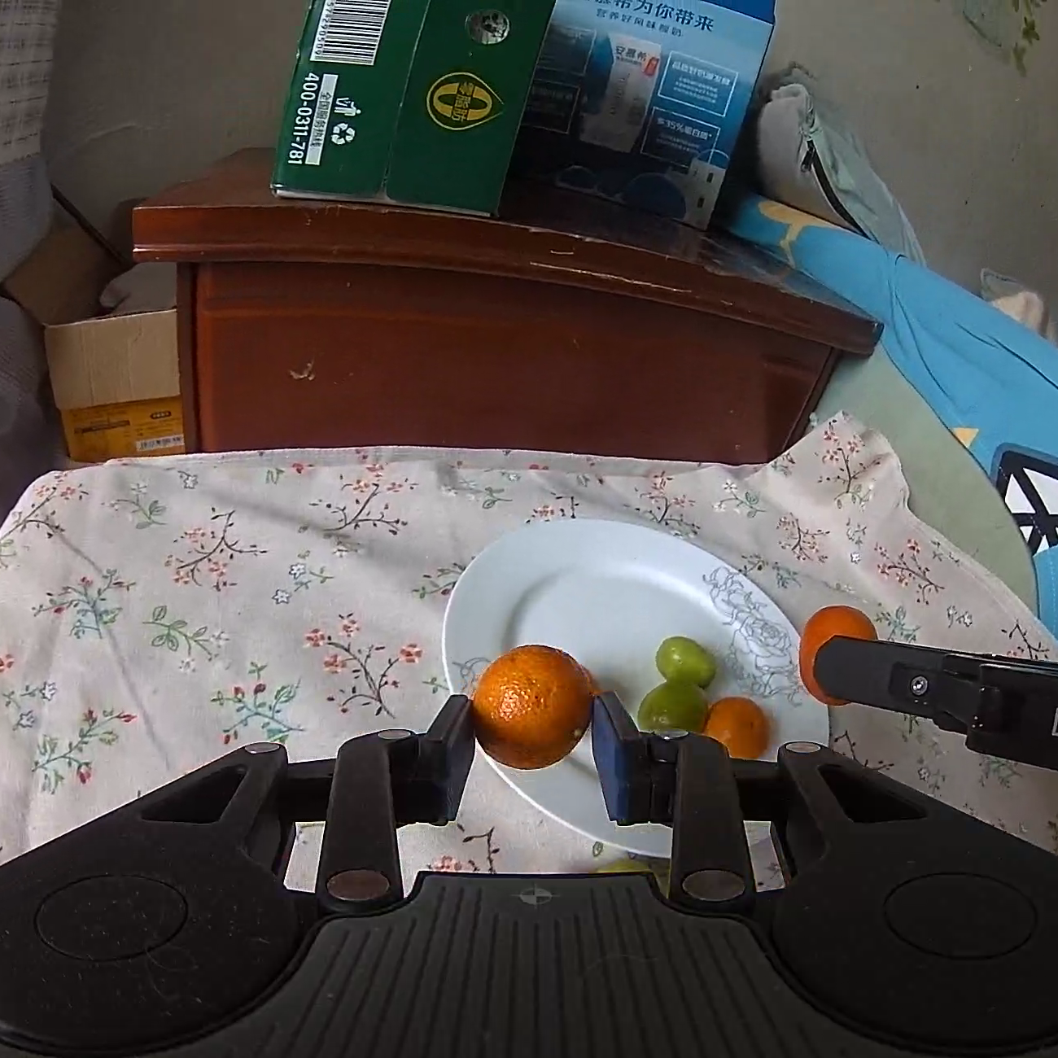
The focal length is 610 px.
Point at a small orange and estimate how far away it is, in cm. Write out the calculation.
Pixel: (534, 696)
Edges: (531, 645), (531, 768)
Size in the image = 768 - 645 = 123 px
True size ≈ 3.0 cm
Depth = focal length × true size / size in the image = 610 × 3.0 / 123 = 14.9 cm
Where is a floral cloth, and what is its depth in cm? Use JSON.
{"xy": [159, 615], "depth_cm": 25.0}
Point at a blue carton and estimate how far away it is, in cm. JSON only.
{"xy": [642, 89], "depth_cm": 41.4}
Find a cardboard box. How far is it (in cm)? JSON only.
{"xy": [407, 97], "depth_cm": 21.4}
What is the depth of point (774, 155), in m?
0.44
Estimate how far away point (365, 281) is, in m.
0.28
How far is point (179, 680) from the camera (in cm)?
22.9
